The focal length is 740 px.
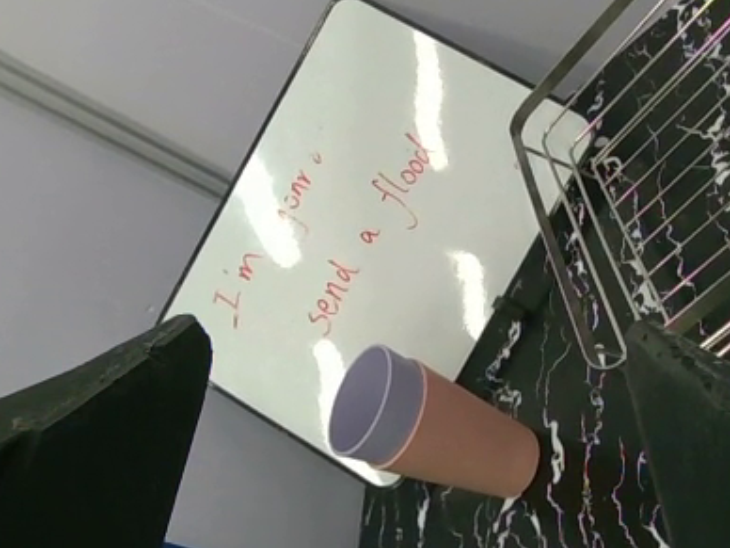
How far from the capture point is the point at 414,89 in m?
0.710

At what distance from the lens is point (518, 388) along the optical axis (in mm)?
657

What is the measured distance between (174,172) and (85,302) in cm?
20.6

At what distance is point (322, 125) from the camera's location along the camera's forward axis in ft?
2.401

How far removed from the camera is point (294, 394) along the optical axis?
0.747 meters

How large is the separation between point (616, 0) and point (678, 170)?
14.9cm

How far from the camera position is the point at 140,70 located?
0.826 meters

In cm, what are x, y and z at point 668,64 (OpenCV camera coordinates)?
(28.7, -19.7, 66.1)

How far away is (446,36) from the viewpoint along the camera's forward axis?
0.748 m

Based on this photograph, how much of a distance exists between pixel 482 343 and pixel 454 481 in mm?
169

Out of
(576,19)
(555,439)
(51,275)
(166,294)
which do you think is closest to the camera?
(555,439)

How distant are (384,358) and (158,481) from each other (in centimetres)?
44.0

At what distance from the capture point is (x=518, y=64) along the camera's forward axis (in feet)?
2.511

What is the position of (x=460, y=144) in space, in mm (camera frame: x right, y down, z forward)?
(93, -126, 703)

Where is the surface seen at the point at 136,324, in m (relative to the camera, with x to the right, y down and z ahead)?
(-0.237, 0.052, 0.791)

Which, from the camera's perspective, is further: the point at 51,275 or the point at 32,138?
the point at 32,138

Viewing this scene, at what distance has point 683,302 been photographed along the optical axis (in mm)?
528

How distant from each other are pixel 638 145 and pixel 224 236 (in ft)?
1.361

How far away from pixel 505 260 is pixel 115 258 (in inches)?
16.54

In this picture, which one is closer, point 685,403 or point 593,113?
point 685,403

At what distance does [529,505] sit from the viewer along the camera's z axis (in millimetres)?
584

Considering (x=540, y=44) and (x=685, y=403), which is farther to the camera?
(x=540, y=44)

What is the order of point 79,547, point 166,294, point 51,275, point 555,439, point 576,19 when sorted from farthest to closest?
point 166,294, point 51,275, point 576,19, point 555,439, point 79,547
